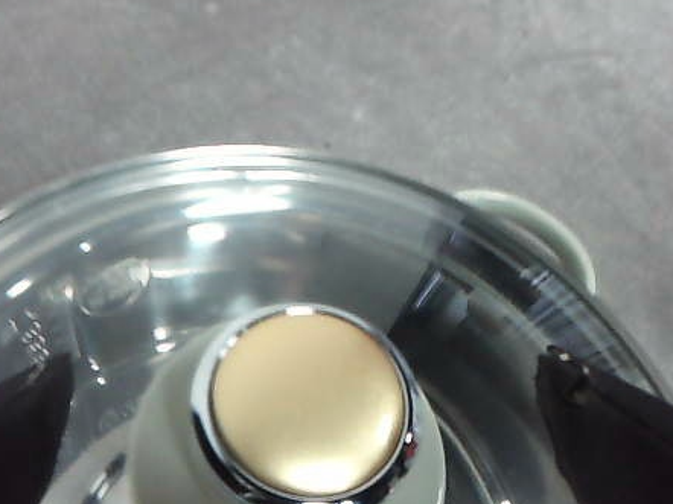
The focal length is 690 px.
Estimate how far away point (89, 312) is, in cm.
23.2
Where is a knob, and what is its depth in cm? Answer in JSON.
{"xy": [305, 422], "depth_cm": 14.2}
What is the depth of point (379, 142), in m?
0.471
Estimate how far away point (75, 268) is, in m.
0.230
